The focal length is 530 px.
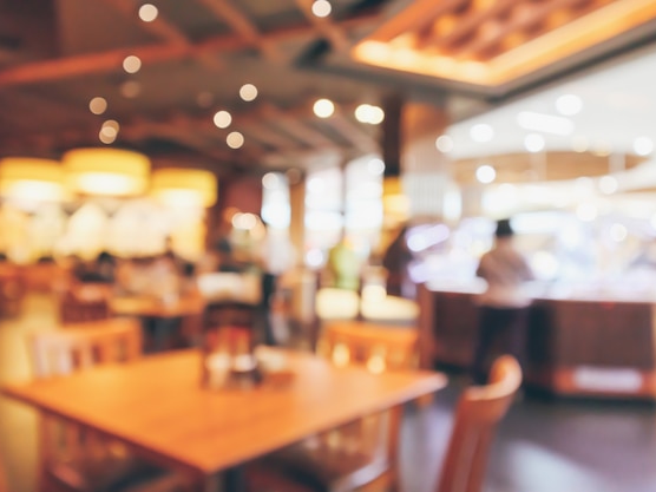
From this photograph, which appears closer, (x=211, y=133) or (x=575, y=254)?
(x=575, y=254)

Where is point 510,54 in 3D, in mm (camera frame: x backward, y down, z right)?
(-5483, -1965, 1872)

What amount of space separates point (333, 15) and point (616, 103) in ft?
11.7

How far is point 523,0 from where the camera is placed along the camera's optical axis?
4420mm

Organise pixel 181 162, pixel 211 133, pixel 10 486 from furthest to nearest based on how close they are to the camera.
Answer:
pixel 181 162 > pixel 211 133 > pixel 10 486

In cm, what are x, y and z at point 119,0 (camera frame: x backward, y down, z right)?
(-408, -192, -163)

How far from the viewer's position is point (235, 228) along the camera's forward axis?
11796 millimetres

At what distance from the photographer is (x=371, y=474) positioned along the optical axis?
210 cm

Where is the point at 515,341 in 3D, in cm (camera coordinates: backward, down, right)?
(-512, 92, 179)

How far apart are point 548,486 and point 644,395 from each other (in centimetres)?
249

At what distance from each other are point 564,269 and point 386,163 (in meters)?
2.35

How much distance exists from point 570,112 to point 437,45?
2.08 meters

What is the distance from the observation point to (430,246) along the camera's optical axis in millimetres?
6099

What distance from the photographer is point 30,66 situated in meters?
5.87

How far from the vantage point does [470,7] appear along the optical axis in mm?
4549

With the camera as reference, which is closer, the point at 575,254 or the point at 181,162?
the point at 575,254

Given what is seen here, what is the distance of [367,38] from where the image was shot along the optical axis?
4723 millimetres

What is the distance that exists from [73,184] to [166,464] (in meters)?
5.21

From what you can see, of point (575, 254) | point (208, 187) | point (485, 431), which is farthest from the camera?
point (208, 187)

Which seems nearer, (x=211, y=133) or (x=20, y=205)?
(x=211, y=133)

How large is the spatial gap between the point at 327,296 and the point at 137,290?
105 inches

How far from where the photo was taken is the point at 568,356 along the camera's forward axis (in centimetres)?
524

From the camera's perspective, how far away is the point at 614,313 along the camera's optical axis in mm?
5228
